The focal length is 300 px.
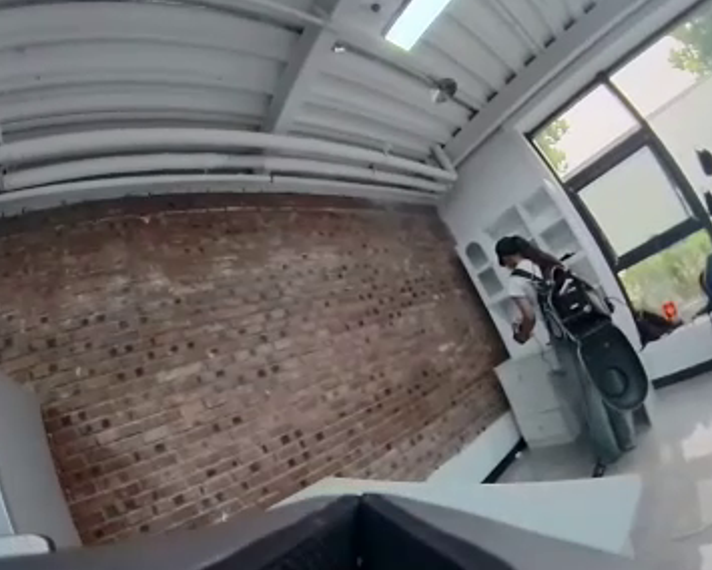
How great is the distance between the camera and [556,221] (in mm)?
2152

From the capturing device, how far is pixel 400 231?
271.5 centimetres

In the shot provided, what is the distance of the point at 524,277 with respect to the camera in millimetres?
1747

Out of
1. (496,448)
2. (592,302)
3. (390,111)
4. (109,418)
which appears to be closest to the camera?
(109,418)

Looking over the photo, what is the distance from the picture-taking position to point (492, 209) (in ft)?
9.223

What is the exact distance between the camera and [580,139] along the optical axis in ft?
7.779

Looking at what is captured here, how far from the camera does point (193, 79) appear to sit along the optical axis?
1.534 meters

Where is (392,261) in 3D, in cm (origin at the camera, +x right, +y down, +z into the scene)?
(28.9, -18.8, 245.1)

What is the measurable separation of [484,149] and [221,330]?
283.9 cm

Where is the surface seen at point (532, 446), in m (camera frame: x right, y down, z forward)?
(1.442, 1.260, 2.003)

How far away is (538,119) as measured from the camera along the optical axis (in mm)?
2563

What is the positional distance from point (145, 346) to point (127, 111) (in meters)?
1.371

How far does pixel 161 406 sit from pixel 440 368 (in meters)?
1.809

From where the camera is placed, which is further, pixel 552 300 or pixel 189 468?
pixel 552 300

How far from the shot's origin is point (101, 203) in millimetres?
1450

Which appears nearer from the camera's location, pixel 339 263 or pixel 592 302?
pixel 592 302

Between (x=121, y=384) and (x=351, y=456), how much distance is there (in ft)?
3.939

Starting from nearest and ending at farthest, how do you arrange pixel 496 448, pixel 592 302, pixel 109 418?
pixel 109 418
pixel 592 302
pixel 496 448

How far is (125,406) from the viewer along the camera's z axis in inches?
41.74

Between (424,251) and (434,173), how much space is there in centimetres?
72.4

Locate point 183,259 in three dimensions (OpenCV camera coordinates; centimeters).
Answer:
(-93.6, -16.0, 155.4)

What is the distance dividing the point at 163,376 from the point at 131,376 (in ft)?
0.476
